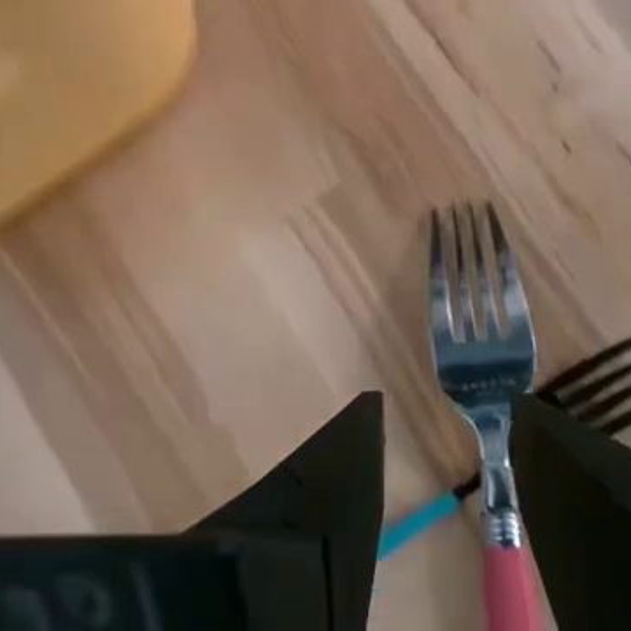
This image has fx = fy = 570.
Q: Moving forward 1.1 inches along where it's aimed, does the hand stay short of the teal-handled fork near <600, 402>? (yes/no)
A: yes
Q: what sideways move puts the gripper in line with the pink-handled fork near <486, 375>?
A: 0.5 inches right
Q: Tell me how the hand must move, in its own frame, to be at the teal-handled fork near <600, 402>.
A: 1.8 inches right; 1.0 inches down; 1.9 inches forward
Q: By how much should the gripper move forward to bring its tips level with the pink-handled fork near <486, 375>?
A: 2.0 inches
